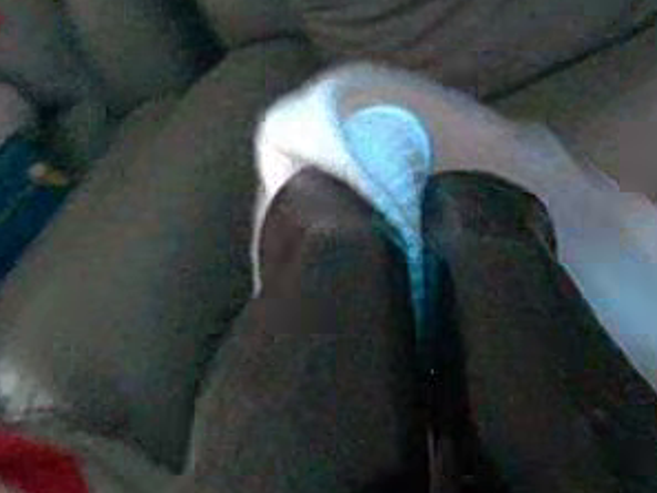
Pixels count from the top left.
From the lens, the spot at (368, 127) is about 9.1 cm away.
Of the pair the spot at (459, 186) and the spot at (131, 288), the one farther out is the spot at (131, 288).
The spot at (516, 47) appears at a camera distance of 87.6 cm.
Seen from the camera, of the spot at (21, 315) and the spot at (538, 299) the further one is the spot at (21, 315).
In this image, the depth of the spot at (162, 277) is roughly 88.4 cm.
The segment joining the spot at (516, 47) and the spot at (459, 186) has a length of 83.3 cm.
